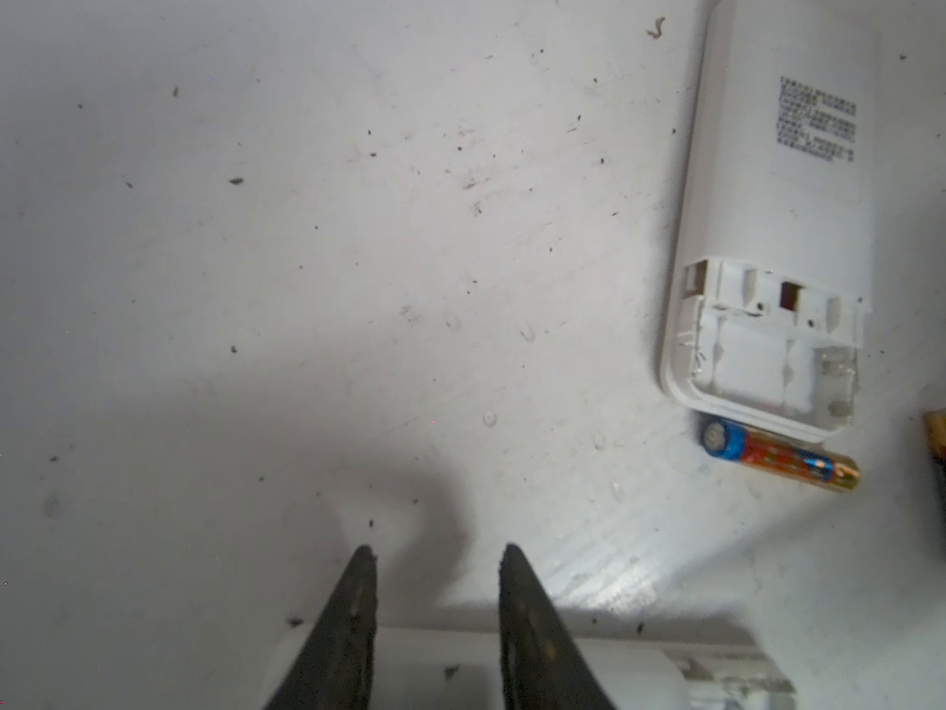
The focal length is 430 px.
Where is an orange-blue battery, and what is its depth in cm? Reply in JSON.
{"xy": [778, 455], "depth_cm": 11.3}
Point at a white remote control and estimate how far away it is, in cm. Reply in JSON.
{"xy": [457, 667], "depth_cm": 9.5}
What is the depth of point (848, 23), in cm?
13.1
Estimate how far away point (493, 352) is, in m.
0.11
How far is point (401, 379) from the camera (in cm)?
10.8
